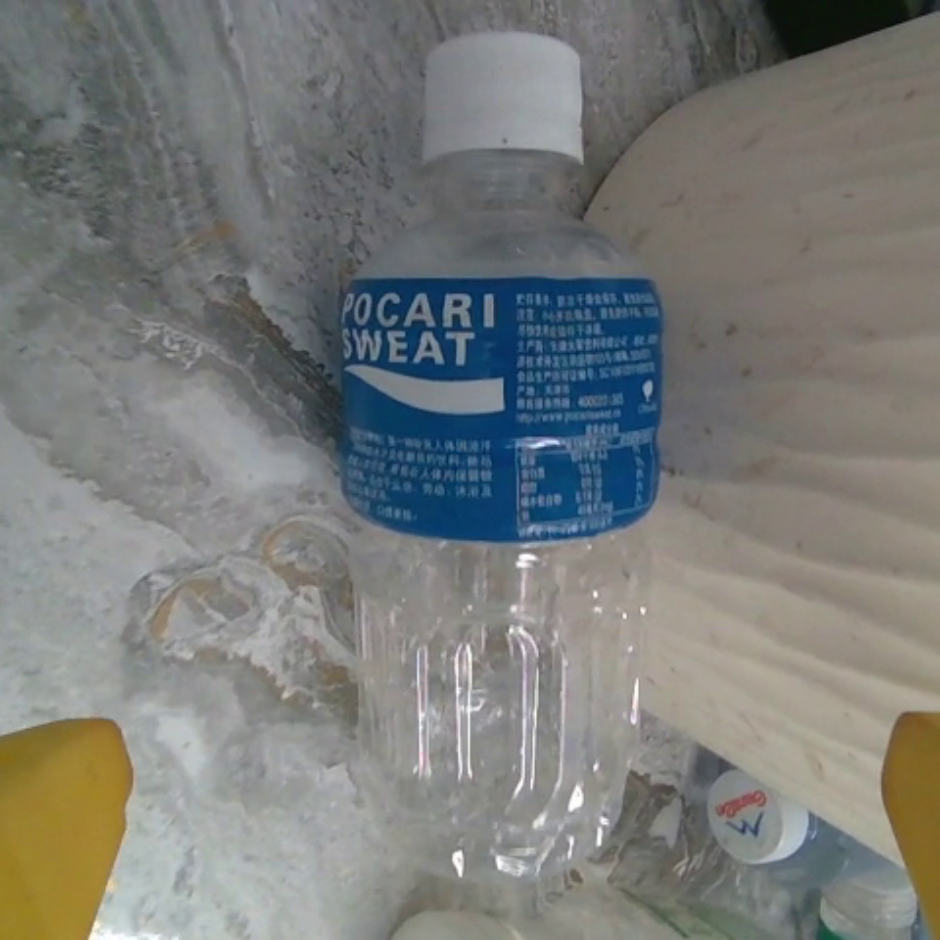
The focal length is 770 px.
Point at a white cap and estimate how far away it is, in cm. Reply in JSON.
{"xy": [502, 89], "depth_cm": 13.4}
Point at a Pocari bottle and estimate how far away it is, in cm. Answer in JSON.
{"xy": [502, 331], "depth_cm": 12.7}
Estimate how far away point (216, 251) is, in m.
0.150
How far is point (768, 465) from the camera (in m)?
0.149
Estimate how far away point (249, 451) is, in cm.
16.1
